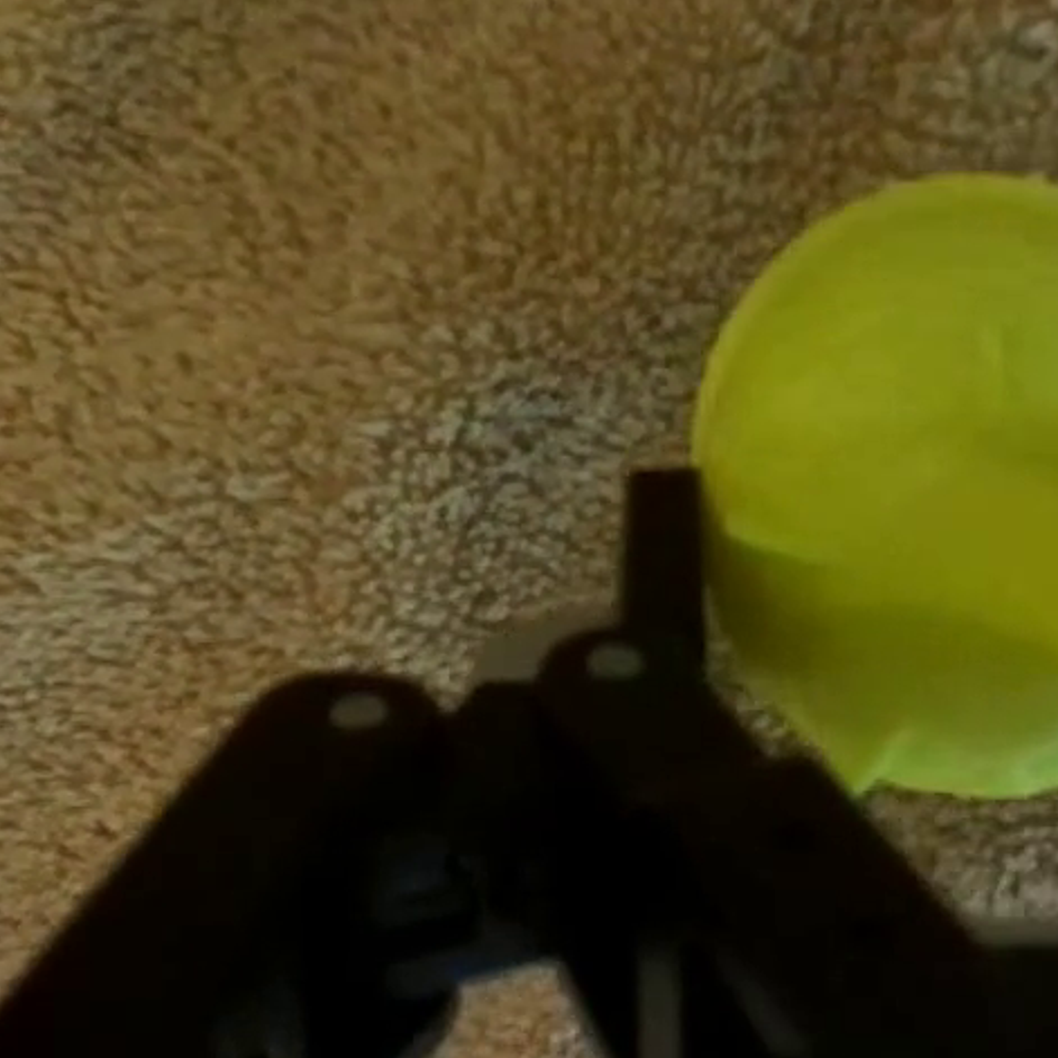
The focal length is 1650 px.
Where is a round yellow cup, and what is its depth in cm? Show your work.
Location: (969, 407)
Edge pixels: (943, 179), (1019, 794)
Apparent size = √((1019 − 943)² + (794 − 179)²) = 620 px
Real size ≈ 5.7 cm
Distance from the camera = focal length × real size / apparent size = 1650 × 5.7 / 620 = 15.2 cm
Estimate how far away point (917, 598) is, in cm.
14.5
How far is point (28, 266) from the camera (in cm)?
19.0
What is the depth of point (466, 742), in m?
0.121
